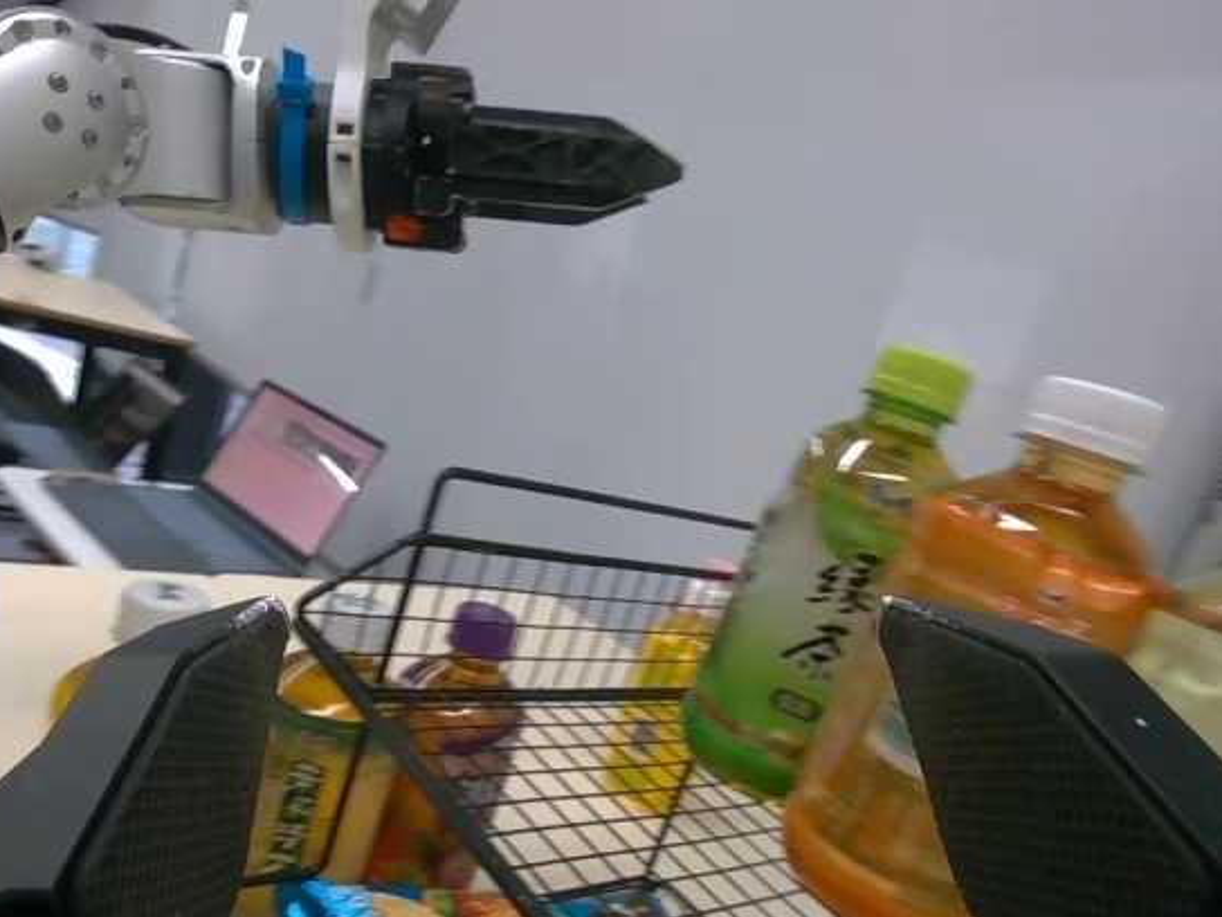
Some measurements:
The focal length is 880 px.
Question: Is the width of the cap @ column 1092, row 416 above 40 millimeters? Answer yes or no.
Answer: no

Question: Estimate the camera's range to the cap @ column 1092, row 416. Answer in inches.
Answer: roughly 8.0 inches

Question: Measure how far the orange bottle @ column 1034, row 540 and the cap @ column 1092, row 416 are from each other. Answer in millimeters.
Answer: roughly 32 millimeters

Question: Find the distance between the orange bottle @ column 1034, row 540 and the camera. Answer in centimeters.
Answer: roughly 20.4 centimeters

